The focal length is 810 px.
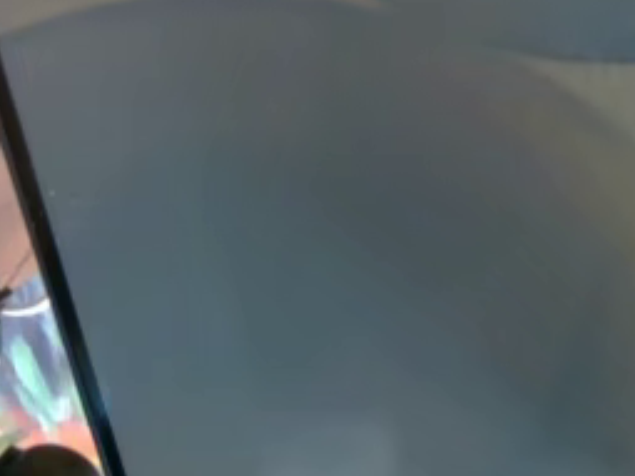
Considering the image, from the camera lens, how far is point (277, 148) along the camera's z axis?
0.068 meters

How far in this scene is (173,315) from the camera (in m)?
0.075

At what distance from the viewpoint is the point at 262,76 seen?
6.6 centimetres

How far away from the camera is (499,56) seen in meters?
0.062

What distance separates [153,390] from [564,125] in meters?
0.044

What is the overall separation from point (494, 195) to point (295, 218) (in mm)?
17

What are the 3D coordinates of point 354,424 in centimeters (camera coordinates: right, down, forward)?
(0.4, 1.8, 7.6)

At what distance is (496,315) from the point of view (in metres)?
0.069

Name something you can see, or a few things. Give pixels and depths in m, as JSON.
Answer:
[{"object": "phone", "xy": [471, 367], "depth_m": 0.071}]

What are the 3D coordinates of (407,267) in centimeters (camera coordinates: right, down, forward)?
(0.8, 0.3, 6.9)

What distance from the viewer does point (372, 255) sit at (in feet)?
0.229

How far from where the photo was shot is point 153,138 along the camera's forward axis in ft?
0.229

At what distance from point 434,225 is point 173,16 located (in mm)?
26

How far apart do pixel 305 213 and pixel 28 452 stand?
0.496 metres

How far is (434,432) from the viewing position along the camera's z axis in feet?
0.244
